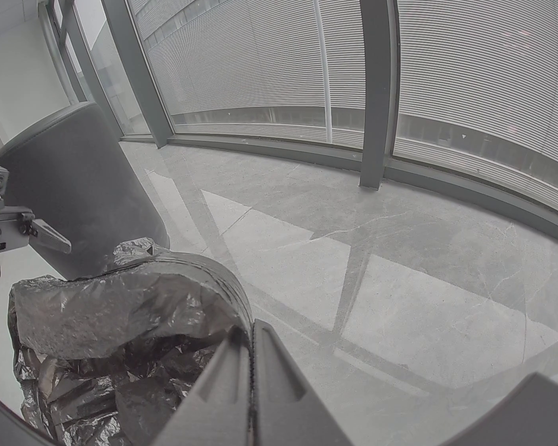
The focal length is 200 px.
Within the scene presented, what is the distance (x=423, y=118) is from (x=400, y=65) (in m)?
0.172

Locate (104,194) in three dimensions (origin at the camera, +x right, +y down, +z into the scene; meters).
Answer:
(-0.341, -0.054, 0.310)

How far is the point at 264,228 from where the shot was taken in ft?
1.867

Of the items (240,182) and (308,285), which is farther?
(240,182)

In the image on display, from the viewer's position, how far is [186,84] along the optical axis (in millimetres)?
946

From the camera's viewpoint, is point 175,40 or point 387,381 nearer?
point 387,381

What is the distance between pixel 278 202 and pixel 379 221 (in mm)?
300

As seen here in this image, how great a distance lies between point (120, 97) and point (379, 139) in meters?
2.314

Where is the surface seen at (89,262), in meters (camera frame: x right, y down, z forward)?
(-0.394, 0.089, 0.315)

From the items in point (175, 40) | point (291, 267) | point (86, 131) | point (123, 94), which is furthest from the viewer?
point (123, 94)

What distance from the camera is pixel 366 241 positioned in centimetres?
48.6

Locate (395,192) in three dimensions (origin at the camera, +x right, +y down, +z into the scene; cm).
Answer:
(36.6, -9.1, 60.2)

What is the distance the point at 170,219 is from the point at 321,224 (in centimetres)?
51.1

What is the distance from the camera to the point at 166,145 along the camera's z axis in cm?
134.7

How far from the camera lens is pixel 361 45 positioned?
475mm

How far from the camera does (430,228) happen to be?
1.578 ft

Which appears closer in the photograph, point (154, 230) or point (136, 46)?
point (154, 230)

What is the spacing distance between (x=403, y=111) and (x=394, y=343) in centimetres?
62.8

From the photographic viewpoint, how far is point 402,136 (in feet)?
1.977

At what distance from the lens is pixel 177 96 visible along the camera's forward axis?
1059 mm

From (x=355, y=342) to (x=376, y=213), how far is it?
34.5 cm

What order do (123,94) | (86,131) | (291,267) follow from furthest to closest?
(123,94)
(291,267)
(86,131)

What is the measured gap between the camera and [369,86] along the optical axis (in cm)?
44.4
